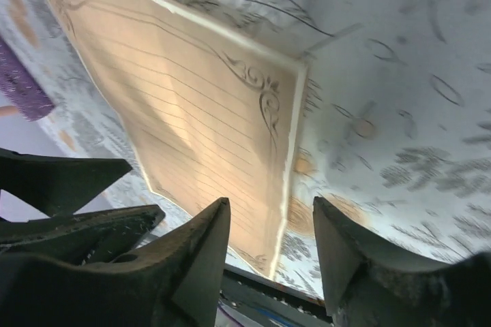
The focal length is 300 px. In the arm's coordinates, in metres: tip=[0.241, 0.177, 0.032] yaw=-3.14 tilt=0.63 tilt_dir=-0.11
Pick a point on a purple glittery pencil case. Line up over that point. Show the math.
Purple glittery pencil case: pixel (3, 69)
Where the gripper would land: (301, 168)
Error right in the image ≈ -0.408 m
Error up in the image ≈ -0.052 m, after correcting for the viewing angle (in raw pixels, the point is above the landing spot)
Image right, in the arm's axes = (cos(yaw), sin(yaw)) = (cos(-3.14), sin(-3.14)) = (-1.000, -0.002)
Image up, in the arm's axes = (-sin(yaw), cos(yaw)) = (0.002, -1.000)
Move = error right × image right + error up × image up = -0.408 × (-1.000, -0.002) + (-0.052) × (0.002, -1.000) = (0.408, 0.053) m
Goal = tip + move = (0.241, 0.177) + (0.408, 0.053) = (0.649, 0.230) m
Distance to move = √(0.408² + 0.053²) = 0.411 m
Lined up before the move (within 0.02 m)? 0.411 ≥ 0.02, so no
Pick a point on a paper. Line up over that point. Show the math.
Paper: pixel (200, 88)
Where the gripper would land: (301, 168)
Error right in the image ≈ -0.071 m
Error up in the image ≈ 0.026 m
Image right, in the arm's axes = (cos(yaw), sin(yaw)) = (cos(-3.14), sin(-3.14)) = (-1.000, -0.002)
Image up, in the arm's axes = (-sin(yaw), cos(yaw)) = (0.002, -1.000)
Move = error right × image right + error up × image up = -0.071 × (-1.000, -0.002) + 0.026 × (0.002, -1.000) = (0.071, -0.026) m
Goal = tip + move = (0.241, 0.177) + (0.071, -0.026) = (0.312, 0.151) m
Distance to move = √(0.071² + (-0.026)²) = 0.076 m
Lined up before the move (within 0.02 m)? 0.076 ≥ 0.02, so no
